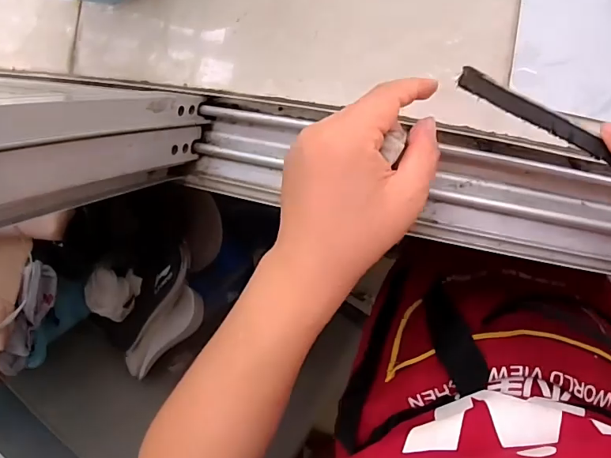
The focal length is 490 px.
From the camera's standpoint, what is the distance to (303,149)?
0.255 meters

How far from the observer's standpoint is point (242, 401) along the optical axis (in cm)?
26.8

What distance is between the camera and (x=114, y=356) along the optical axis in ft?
2.238

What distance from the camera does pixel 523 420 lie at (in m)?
0.241

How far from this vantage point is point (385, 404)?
0.381 metres

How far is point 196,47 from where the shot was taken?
377 millimetres

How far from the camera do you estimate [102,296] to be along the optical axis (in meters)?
0.565

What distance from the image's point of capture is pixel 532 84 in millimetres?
294

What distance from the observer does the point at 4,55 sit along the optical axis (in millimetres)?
470

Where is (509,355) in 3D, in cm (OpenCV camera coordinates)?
(15.2, 9.9, 33.8)
